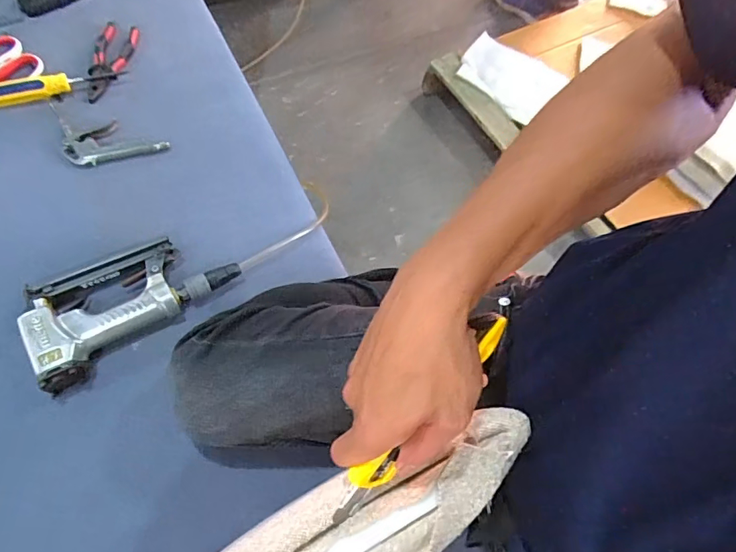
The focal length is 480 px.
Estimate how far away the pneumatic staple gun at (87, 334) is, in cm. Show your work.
Edge pixels: (29, 362), (239, 265)
Actual size ≈ 27.5 cm
Size in pixels = √((239 − 29)² + (362 − 265)²) = 231 px
Distance = focal length × actual size ÷ size in pixels = 480 × 27.5 ÷ 231 = 57.1 cm
